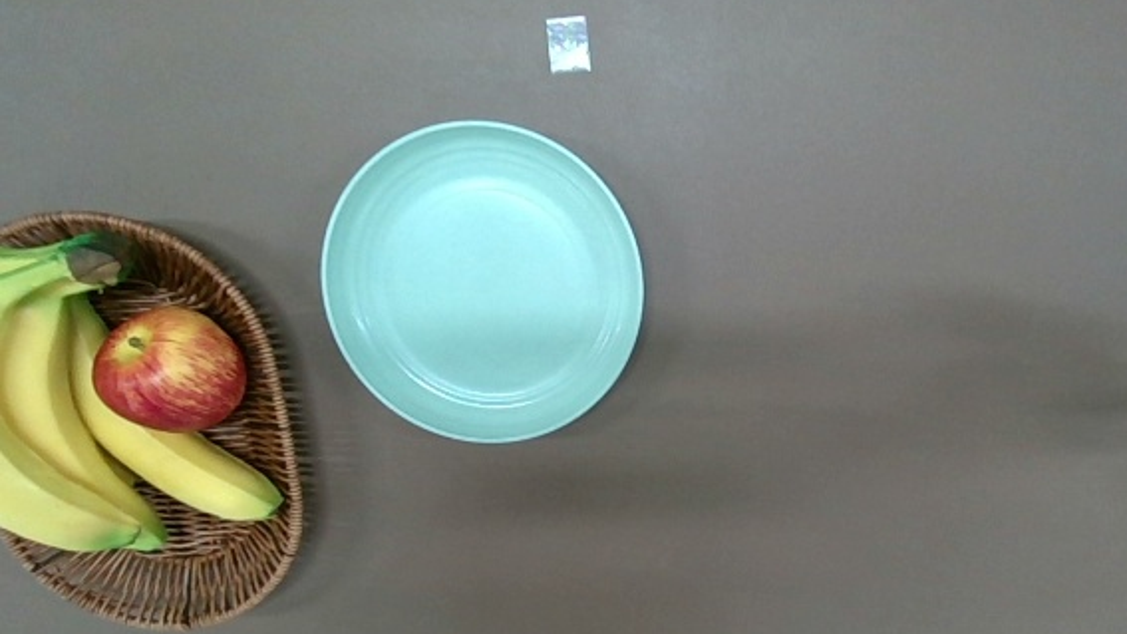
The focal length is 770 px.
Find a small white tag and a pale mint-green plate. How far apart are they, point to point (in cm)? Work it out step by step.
Small white tag: pixel (571, 44), depth ≈ 45.7 cm
Pale mint-green plate: pixel (485, 279), depth ≈ 49.5 cm
Difference in the image plane ≈ 14.5 cm
Depth difference = 49.5 - 45.7 = 3.8 cm
Straight-line distance = √(difference in the image plane² + depth difference²) = √(14.5² + 3.8²) = 15.0 cm
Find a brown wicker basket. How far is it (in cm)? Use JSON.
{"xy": [253, 537], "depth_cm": 53.9}
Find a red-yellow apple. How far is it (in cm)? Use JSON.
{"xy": [169, 368], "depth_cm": 43.6}
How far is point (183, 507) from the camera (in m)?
0.540
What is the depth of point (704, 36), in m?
0.457
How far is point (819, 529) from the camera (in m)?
0.555
